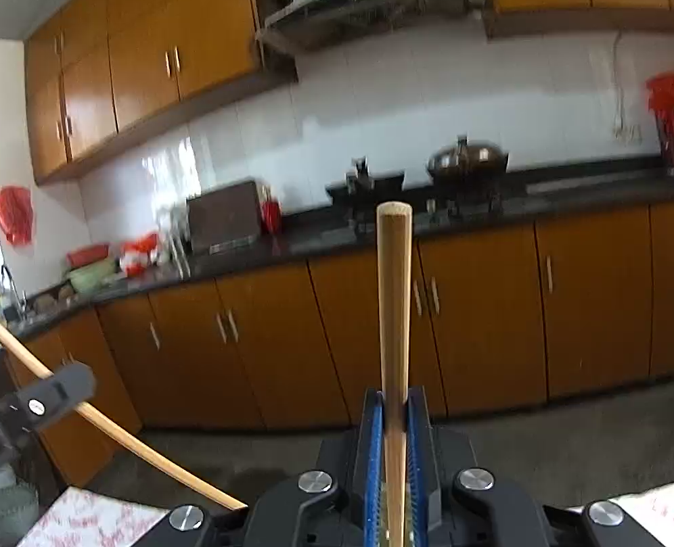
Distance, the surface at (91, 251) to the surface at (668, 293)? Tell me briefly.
About 9.0 ft.
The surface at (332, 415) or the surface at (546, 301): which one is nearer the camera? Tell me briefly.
the surface at (546, 301)
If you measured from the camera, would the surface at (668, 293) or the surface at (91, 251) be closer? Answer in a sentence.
Pretty sure it's the surface at (668, 293).
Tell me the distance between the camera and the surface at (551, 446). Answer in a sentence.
I'd say 3.8 ft.
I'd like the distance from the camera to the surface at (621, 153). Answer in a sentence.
It's about 4.9 ft away.
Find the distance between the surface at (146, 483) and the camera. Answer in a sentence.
It's 4.9 ft away.
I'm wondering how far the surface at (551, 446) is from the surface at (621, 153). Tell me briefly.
4.3 ft or so.
